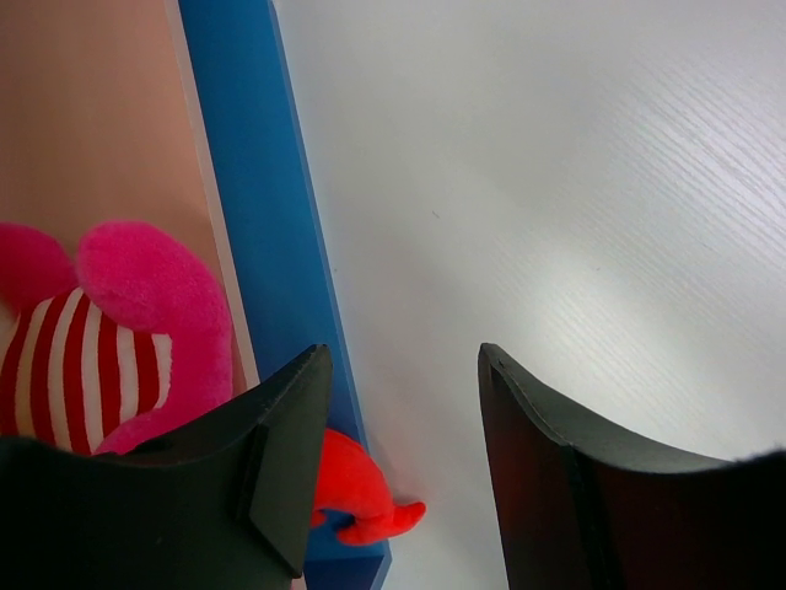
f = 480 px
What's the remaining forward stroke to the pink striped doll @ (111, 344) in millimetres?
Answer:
16 millimeters
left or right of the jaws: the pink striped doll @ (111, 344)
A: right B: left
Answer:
B
